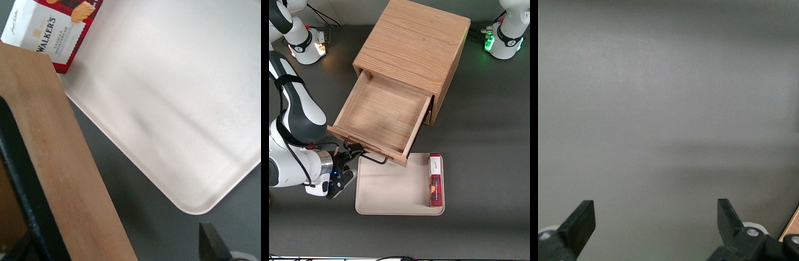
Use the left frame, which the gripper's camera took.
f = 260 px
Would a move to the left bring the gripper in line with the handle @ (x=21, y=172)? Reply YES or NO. YES
